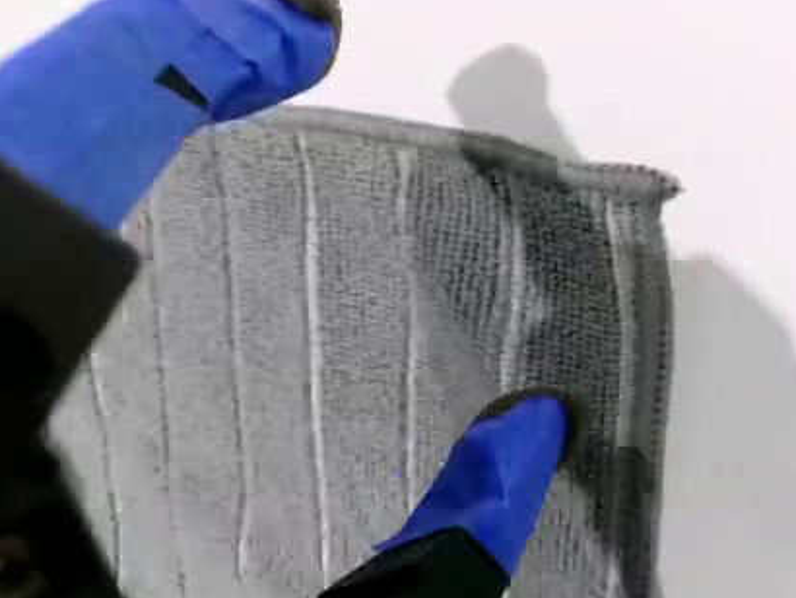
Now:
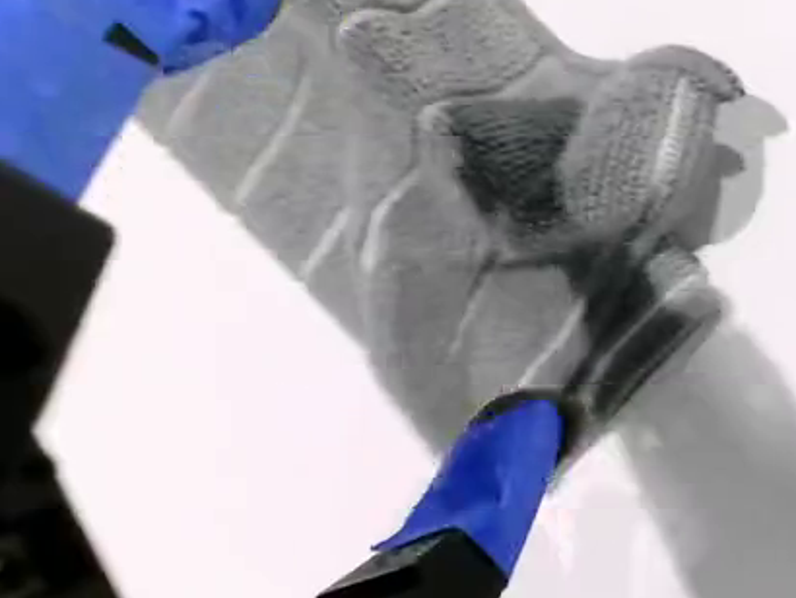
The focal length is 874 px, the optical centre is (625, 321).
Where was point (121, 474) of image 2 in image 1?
out of view
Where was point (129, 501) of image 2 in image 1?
out of view
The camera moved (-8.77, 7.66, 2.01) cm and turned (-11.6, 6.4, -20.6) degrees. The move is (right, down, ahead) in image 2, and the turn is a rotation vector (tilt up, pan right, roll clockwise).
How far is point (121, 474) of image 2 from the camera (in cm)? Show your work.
Match in image 1: out of view, so can't triangulate
Depth ≈ 27.4 cm
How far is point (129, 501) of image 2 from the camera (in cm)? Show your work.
Match in image 1: out of view, so can't triangulate
Depth ≈ 27.4 cm
